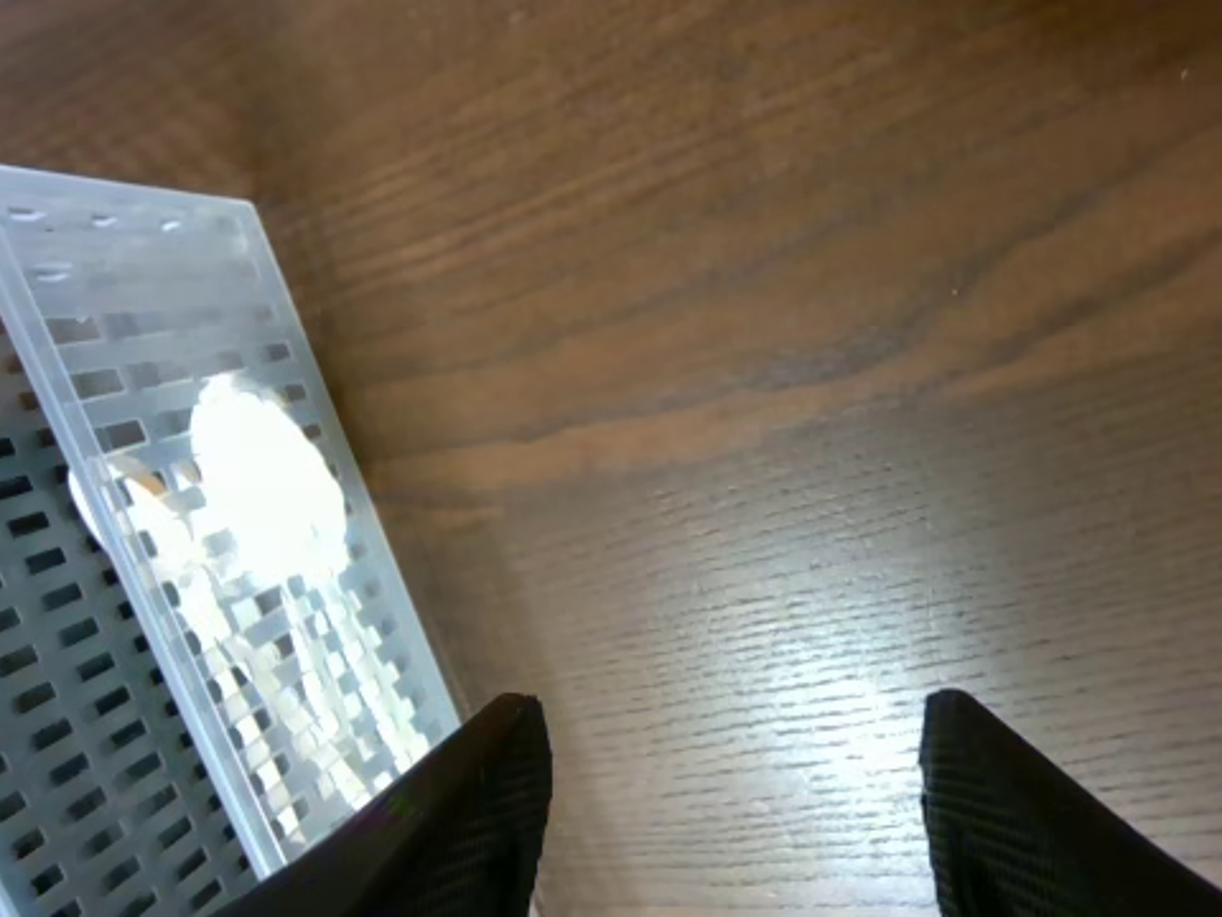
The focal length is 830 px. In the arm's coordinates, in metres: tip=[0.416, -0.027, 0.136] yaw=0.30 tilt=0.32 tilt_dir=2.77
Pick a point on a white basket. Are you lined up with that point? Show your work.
White basket: pixel (120, 385)
Going straight down, the gripper lands at: (854, 463)
Gap right in the picture ~ -0.175 m
Gap up in the picture ~ 0.025 m
Picture right, in the arm's axes = (cos(yaw), sin(yaw)) = (cos(0.30), sin(0.30)) = (0.955, 0.296)
Picture up, in the arm's axes = (-sin(yaw), cos(yaw)) = (-0.296, 0.955)
Move = gap right * picture right + gap up * picture up = -0.175 * (0.955, 0.296) + 0.025 * (-0.296, 0.955) = (-0.175, -0.028) m
New position = tip + move = (0.416, -0.027) + (-0.175, -0.028) = (0.241, -0.055) m
Distance to move = sqrt((-0.175)**2 + (-0.028)**2) = 0.177 m
Lined up (within 0.02 m)? 0.177 >= 0.02, so no
